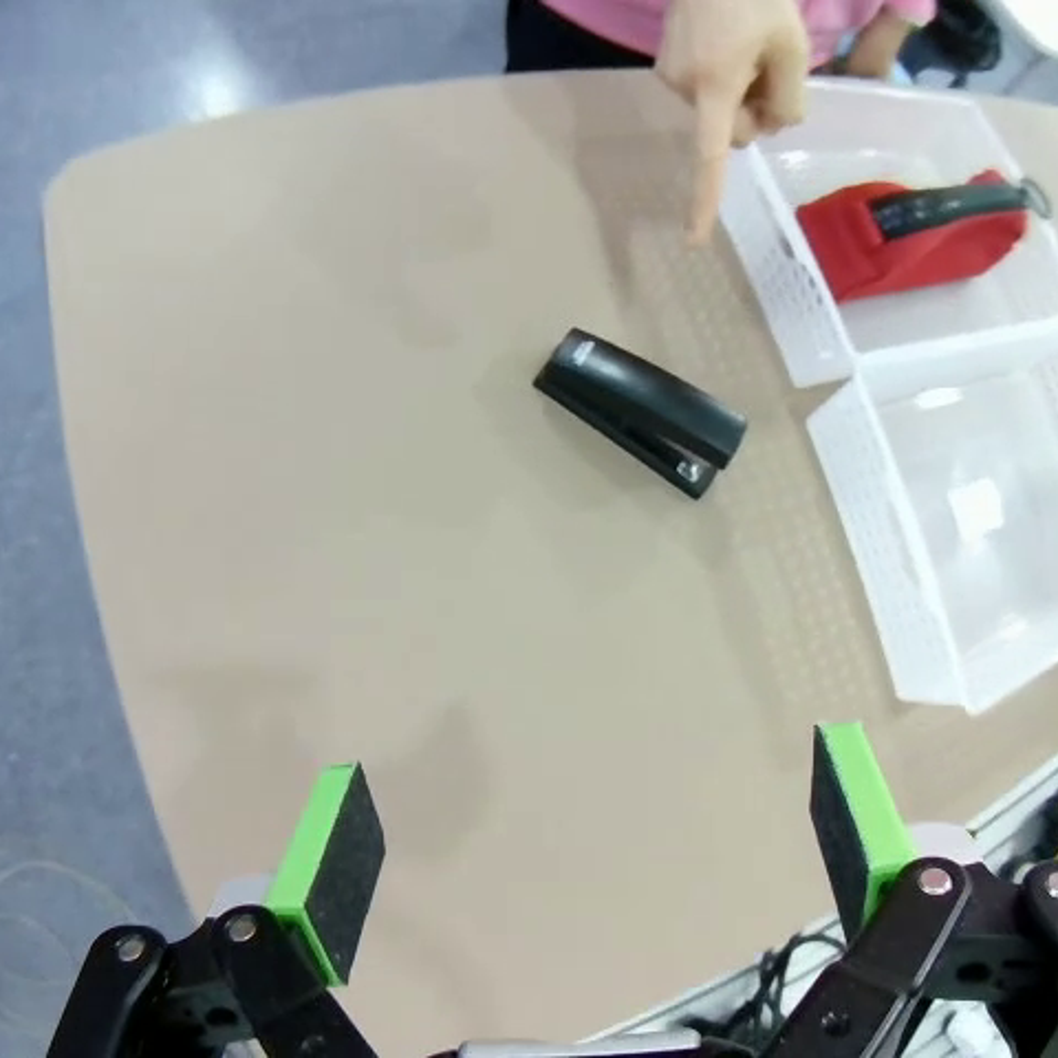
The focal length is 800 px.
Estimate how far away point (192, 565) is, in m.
0.40
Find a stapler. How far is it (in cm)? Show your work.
Pixel: (640, 411)
Edges: (556, 350), (726, 464)
Span in the image = √((726 − 556)² + (464 − 350)²) = 205 px
True span ≈ 11.1 cm
Distance = focal length × true span ÷ span in the image = 800 × 11.1 ÷ 205 = 43.3 cm
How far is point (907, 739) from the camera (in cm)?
46.9
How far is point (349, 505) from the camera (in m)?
0.42
